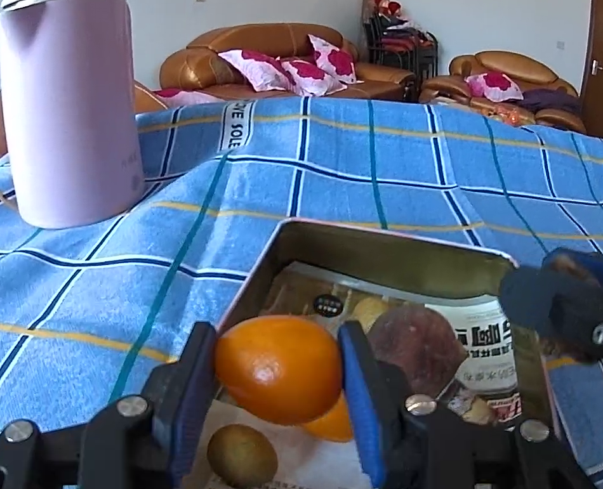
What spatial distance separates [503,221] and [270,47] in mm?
2713

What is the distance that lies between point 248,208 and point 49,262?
0.175 metres

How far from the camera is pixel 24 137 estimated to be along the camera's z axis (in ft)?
0.856

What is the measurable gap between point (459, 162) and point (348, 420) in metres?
0.350

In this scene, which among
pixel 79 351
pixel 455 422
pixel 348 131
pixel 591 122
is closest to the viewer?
pixel 455 422

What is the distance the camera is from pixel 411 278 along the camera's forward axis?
0.808ft

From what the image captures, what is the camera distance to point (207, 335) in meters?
0.106

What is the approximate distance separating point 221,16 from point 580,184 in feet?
9.113

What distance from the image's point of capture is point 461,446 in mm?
65

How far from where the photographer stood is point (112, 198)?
32.1 centimetres

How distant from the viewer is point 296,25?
9.364 ft

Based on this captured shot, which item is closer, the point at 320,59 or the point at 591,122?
the point at 320,59

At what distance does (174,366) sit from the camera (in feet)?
0.305

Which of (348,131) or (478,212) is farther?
(348,131)

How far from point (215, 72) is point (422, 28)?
279.2cm

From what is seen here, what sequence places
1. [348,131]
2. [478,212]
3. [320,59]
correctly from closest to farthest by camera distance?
1. [478,212]
2. [348,131]
3. [320,59]

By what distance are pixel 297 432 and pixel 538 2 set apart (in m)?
4.501

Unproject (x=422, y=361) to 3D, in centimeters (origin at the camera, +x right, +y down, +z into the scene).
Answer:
(5.2, 5.1, 15.7)

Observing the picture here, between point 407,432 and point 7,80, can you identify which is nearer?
point 407,432

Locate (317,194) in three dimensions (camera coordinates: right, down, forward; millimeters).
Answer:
(15, -47, 366)

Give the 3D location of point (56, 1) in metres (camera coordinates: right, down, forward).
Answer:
(-0.185, -0.187, 0.210)

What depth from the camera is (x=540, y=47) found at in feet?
10.166

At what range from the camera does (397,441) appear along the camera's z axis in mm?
72
